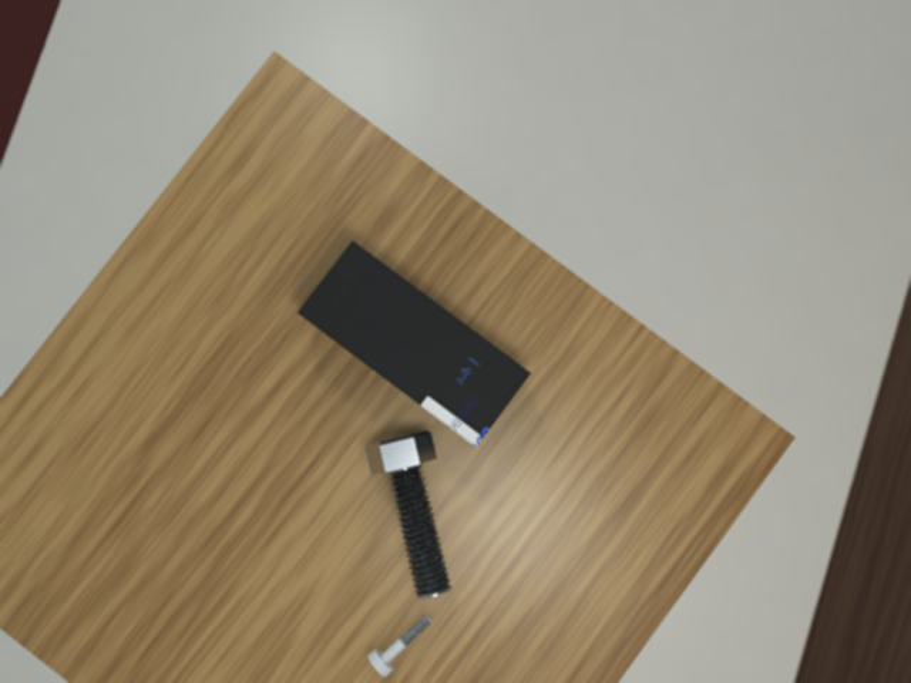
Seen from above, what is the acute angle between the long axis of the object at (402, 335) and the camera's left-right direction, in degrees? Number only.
37
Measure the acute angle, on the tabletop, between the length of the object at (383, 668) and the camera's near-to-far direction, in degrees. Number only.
49
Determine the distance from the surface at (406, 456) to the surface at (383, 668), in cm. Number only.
11
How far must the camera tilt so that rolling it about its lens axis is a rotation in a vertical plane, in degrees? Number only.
86
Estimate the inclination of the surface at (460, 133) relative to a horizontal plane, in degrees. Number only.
0
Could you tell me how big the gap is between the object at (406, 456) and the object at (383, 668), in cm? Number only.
1
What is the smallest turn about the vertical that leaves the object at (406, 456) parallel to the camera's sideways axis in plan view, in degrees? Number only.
76
